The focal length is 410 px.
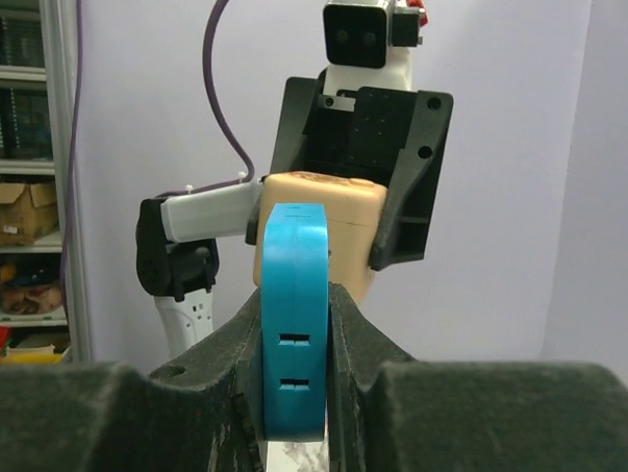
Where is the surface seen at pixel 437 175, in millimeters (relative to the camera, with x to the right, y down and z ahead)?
(74, -36, 242)

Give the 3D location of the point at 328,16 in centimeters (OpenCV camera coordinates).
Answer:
(0.9, -13.6, 25.2)

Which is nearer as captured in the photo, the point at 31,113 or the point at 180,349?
the point at 180,349

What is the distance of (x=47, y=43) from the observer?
2.215ft

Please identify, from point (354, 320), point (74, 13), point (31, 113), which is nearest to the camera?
point (354, 320)

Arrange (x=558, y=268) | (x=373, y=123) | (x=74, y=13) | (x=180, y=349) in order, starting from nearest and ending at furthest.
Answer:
(x=373, y=123) → (x=180, y=349) → (x=74, y=13) → (x=558, y=268)

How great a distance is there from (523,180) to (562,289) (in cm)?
27.7

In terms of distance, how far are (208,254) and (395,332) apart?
52.7cm

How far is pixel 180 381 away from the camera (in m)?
0.07

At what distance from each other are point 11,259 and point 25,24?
1.29m

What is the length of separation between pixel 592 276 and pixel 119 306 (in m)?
0.99

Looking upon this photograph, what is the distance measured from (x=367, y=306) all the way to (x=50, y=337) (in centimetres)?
202.2

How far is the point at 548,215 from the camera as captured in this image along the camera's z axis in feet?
3.03

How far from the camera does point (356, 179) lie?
210mm

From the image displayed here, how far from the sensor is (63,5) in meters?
0.68

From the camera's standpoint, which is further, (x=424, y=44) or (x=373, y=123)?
(x=424, y=44)

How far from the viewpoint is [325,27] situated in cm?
25.8

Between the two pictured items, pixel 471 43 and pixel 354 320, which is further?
pixel 471 43

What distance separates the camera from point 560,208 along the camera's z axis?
927 millimetres

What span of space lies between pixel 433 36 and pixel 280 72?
31.3 cm

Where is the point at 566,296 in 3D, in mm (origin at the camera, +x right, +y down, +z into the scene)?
(586, 140, 927)

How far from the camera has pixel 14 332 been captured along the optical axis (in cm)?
214.5

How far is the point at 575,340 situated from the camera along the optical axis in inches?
35.51
